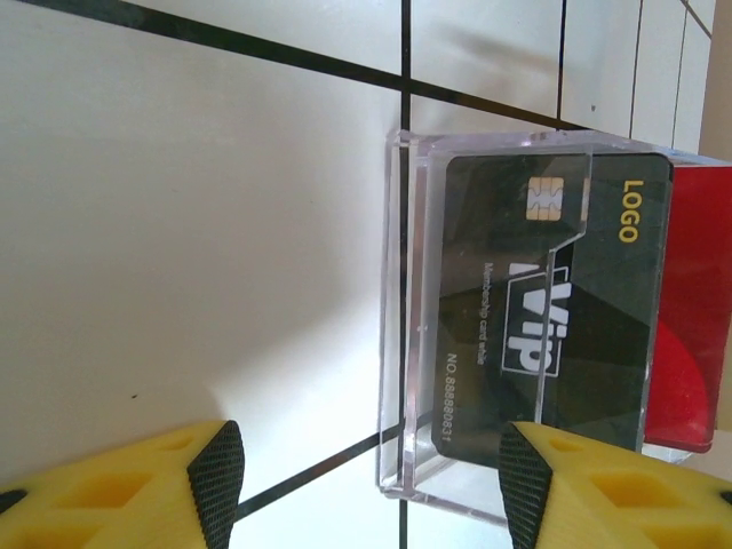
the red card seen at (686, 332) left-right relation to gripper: right
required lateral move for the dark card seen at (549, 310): right
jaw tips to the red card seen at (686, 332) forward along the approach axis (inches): 2
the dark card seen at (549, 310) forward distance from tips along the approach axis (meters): 0.03
